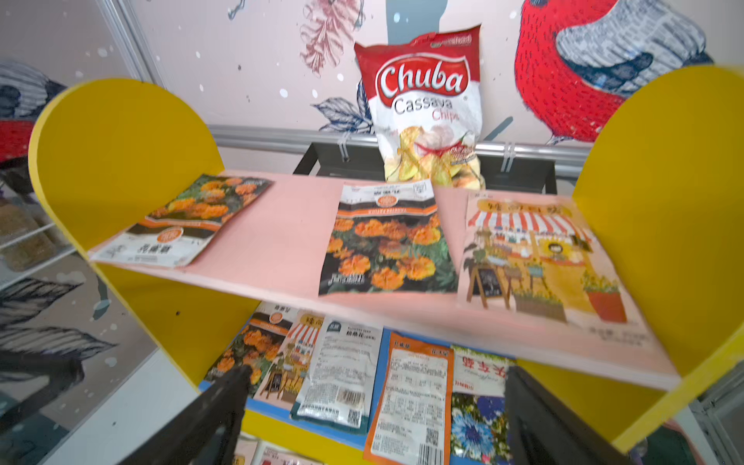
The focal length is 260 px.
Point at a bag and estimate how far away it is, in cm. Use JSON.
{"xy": [422, 76], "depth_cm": 36.1}
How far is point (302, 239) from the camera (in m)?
0.262
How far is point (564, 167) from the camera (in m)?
0.380
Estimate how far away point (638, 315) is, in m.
0.168
